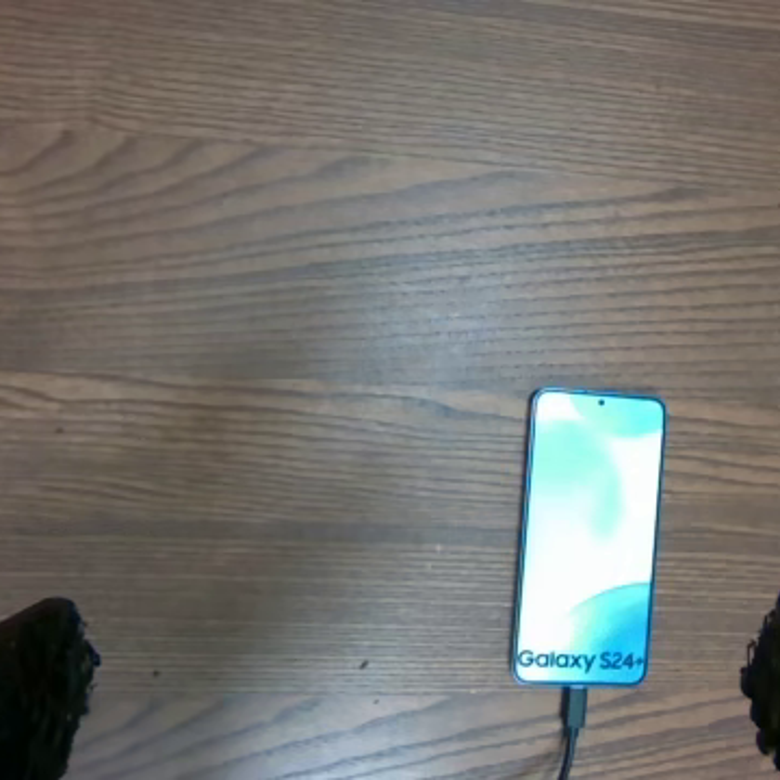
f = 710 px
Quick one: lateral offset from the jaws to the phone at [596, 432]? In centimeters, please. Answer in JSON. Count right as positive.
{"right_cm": 8.8}
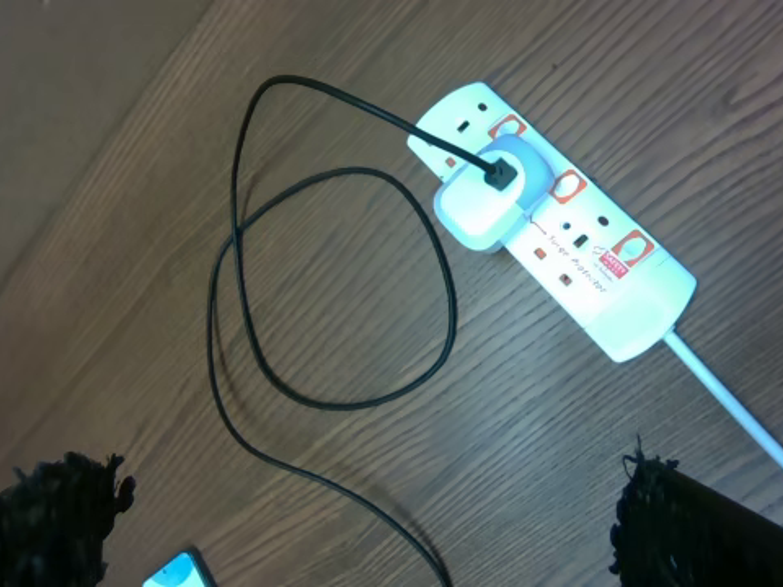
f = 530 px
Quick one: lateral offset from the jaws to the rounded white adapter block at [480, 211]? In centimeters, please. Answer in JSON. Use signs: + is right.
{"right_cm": 6.3}
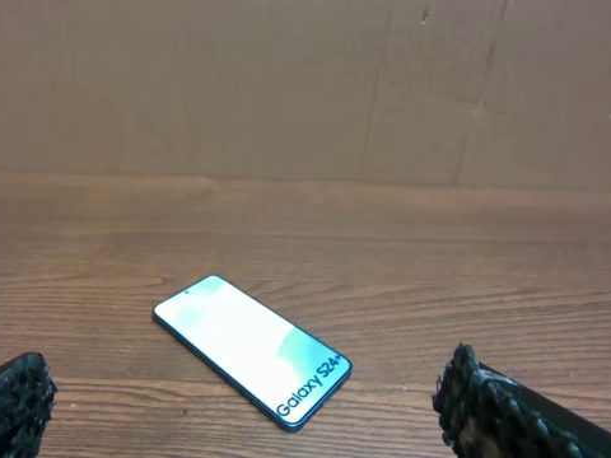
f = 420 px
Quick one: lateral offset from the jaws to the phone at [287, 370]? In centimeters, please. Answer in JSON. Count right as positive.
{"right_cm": 2.5}
